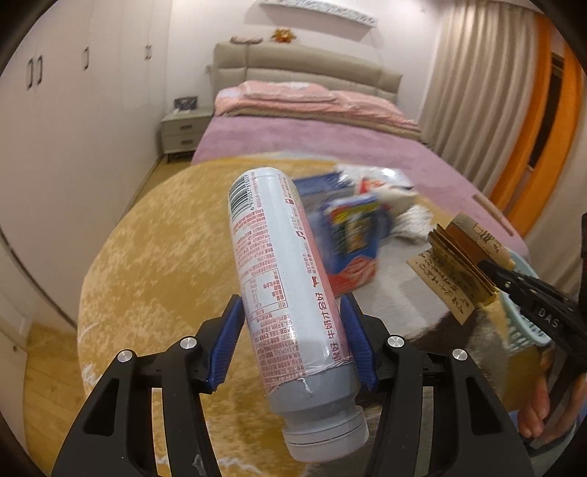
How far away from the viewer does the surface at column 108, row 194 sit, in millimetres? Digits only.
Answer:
987
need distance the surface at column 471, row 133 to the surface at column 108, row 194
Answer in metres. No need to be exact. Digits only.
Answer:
2.98
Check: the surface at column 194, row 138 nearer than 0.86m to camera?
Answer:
no
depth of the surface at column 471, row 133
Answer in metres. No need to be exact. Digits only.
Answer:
1.48
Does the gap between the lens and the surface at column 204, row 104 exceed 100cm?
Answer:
yes
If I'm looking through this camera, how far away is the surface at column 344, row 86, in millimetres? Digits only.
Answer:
1768
